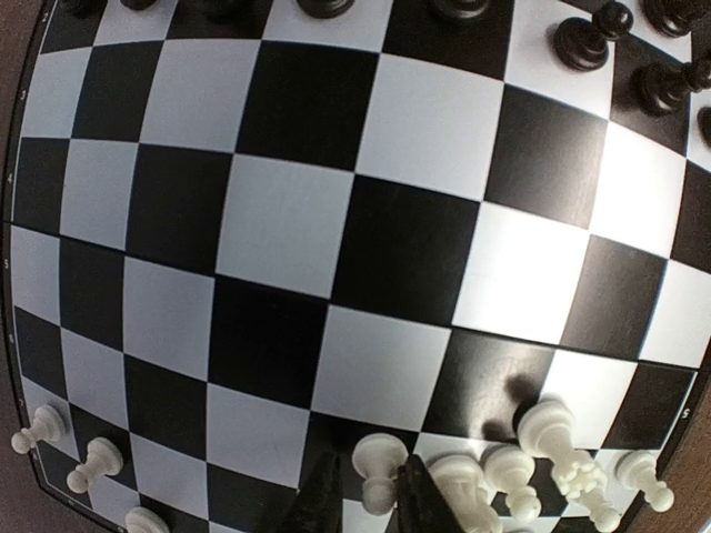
What lateral correction lines the TCP up with the white pawn at 381,452, in cm?
0.3 centimetres to the right

What's the left-right, up-down, front-back correction to get the jaws on the white chessman at 56,430, in cm?
12.5 centimetres to the left, 1.3 centimetres down, 0.7 centimetres forward

Depth to the white pawn at 381,452, please. [cm]
Around 9.2 centimetres

L/R offset to the black chessmen at 581,47 from the tips, in cm?
5.3 centimetres to the right

Is the black chessmen at 581,47 still farther away than 6.3 centimetres along the line the tool tip is pointing? (Y/N)
N

The black chessmen at 581,47 - up or down from the gripper's centerline in the wrist image?
Up

